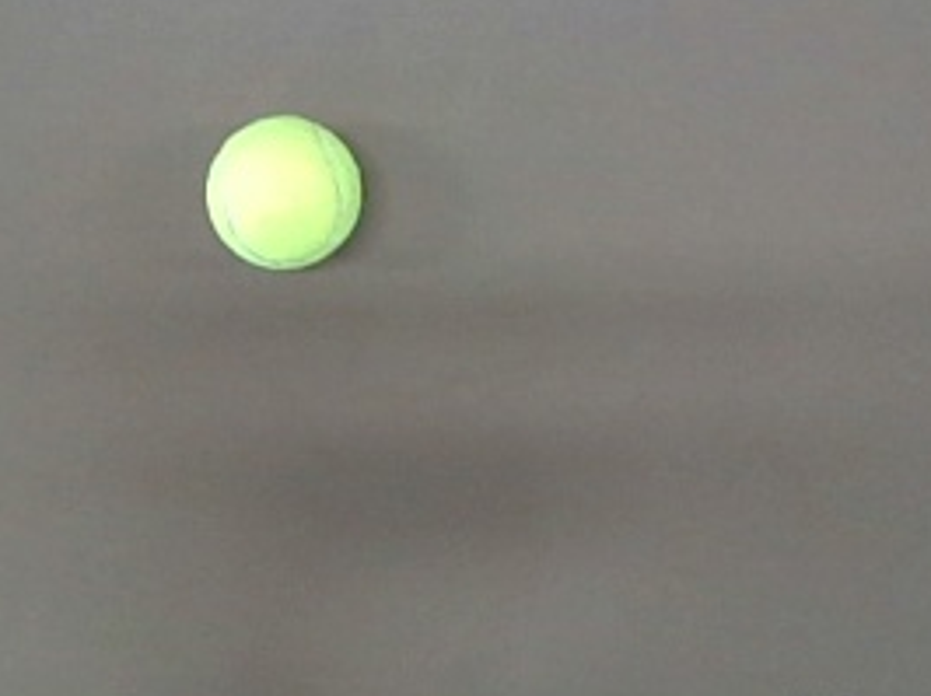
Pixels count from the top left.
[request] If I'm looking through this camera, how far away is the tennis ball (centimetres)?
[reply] 57.4
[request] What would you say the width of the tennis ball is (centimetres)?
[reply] 6.9
